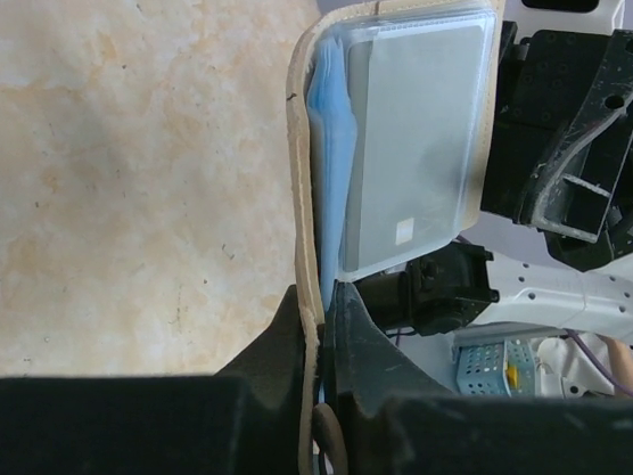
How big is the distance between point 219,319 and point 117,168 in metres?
0.133

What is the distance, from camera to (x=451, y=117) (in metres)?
0.186

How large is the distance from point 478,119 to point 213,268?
25.0cm

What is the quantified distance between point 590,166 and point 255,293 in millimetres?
279

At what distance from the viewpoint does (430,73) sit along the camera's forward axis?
171 mm

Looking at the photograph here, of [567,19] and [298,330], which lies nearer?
[298,330]

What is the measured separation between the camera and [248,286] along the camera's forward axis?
16.49 inches

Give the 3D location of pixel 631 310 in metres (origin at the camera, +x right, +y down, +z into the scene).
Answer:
(0.315, 0.073, 0.484)

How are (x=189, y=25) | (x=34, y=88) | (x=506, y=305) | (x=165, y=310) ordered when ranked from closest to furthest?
1. (x=34, y=88)
2. (x=165, y=310)
3. (x=189, y=25)
4. (x=506, y=305)

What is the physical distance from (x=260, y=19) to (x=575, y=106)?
15.61 inches

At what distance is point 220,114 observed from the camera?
0.435m

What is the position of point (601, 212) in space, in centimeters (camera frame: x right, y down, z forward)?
(13.4, -1.2, 22.7)

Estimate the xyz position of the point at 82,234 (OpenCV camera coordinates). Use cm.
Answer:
(-13.8, -0.2, 29.1)

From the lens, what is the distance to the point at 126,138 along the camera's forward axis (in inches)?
13.19

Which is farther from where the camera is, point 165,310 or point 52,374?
point 165,310

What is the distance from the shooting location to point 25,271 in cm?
25.7

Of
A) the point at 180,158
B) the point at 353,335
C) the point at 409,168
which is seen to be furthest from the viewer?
the point at 180,158

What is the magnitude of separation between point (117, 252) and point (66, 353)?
0.226 feet

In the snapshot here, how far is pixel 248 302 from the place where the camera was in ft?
1.359

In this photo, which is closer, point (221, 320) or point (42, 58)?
point (42, 58)

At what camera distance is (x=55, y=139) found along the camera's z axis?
0.288 meters

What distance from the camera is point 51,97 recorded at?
0.292 m
